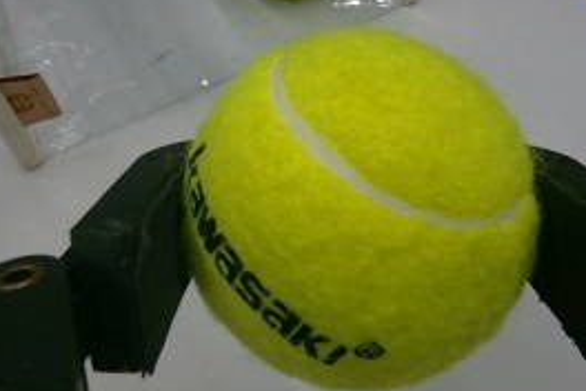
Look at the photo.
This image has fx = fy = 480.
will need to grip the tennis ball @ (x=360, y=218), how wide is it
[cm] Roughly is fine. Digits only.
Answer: 6
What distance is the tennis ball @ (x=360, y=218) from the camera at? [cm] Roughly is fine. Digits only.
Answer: 7
